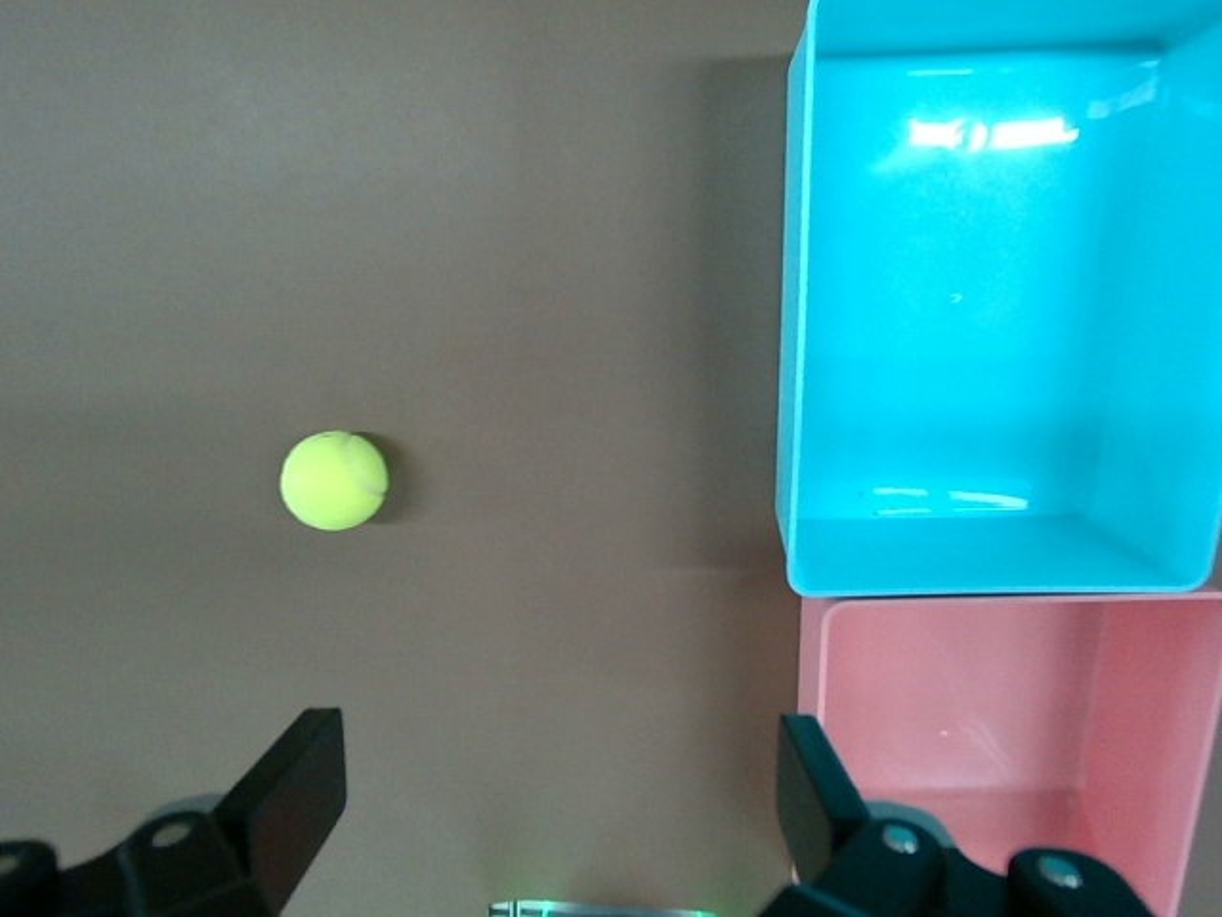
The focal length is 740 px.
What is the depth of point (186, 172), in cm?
47.5
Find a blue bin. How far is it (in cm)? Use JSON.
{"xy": [795, 285], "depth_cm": 40.6}
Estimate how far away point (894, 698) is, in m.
0.561
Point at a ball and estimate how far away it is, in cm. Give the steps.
Position in the image: (335, 478)
Endpoints: (282, 463), (384, 497)
Size in pixels = √((384 - 282)² + (497 - 463)²) = 108 px
Physical size ≈ 6.8 cm
Distance from the camera = focal length × physical size / size in pixels = 740 × 6.8 / 108 = 46.6 cm
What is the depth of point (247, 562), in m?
0.551
